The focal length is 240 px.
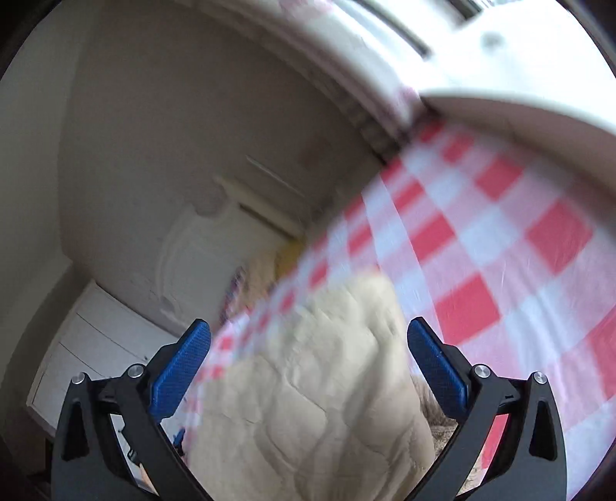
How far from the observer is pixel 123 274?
5.951 feet

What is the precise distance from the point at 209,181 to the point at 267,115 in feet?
1.65

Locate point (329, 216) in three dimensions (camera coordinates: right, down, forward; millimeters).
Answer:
(93, -180, 1082)

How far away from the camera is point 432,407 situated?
141mm

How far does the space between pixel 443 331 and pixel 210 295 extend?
1851 millimetres

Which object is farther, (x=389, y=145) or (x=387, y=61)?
(x=389, y=145)

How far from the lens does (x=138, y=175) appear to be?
4.011 feet

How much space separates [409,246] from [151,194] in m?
1.60

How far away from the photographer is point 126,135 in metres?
1.04

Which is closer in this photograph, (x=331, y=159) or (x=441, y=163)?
(x=441, y=163)

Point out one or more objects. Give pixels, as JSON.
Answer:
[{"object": "beige quilted bedspread", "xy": [308, 405]}]

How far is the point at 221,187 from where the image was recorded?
49.66 inches

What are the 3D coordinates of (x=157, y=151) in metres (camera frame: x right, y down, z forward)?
(-0.915, -0.630, 1.131)

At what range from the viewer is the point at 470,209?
215 mm

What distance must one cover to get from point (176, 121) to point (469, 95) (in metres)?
1.37

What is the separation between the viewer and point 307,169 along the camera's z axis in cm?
118.8

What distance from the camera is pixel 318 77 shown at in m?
0.68

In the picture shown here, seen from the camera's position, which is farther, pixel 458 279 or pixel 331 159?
pixel 331 159
